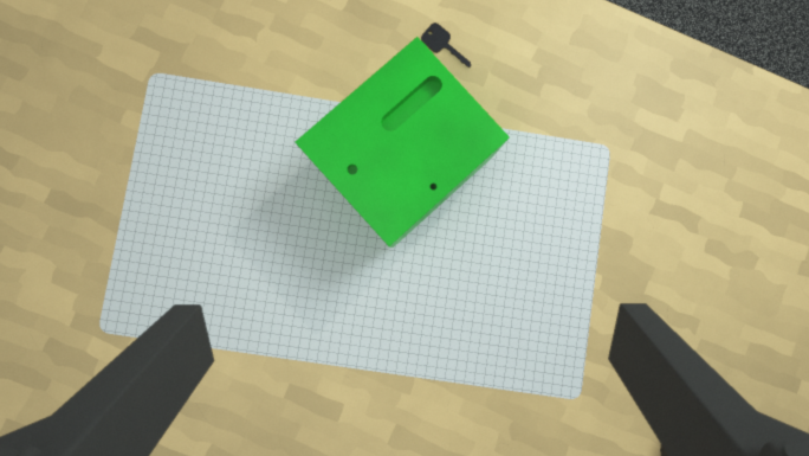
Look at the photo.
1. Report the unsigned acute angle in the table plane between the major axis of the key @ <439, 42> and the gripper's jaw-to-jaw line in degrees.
40°
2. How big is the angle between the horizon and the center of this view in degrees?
87°
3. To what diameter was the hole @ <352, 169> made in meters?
0.008 m
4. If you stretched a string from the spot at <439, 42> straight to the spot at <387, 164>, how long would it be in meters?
0.154 m
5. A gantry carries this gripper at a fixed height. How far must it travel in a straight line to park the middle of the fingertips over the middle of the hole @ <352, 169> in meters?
0.089 m
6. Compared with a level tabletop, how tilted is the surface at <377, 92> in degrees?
0°
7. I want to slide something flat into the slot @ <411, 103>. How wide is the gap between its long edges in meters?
0.014 m
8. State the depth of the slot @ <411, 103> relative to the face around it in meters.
0.009 m
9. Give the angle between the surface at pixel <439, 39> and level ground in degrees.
0°
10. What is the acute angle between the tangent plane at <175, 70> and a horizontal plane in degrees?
2°
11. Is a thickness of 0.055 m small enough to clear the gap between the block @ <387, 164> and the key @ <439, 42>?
no
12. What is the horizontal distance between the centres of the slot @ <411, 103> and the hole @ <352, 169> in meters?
0.066 m
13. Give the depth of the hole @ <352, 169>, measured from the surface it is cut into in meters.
0.006 m
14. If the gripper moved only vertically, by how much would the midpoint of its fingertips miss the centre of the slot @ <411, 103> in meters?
0.127 m
